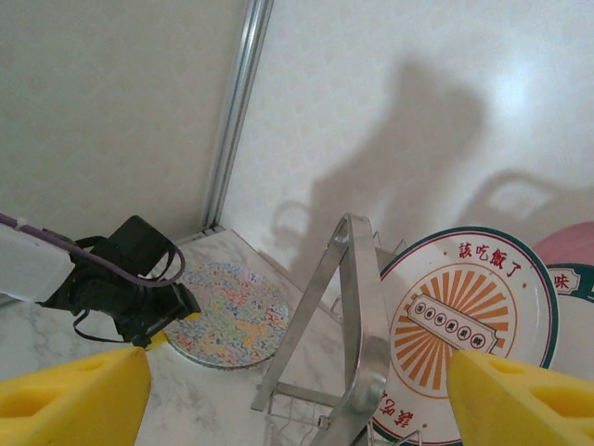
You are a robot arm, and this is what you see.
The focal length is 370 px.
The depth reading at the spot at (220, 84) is 29.8 inches.
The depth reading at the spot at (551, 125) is 17.9 inches.
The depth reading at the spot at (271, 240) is 34.0 inches.
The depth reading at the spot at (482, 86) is 19.4 inches.
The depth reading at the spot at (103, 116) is 23.8 inches.
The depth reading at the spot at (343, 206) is 27.6 inches.
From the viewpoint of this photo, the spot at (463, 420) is 3.4 inches away.
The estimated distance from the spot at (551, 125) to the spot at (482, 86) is 4.0 inches.
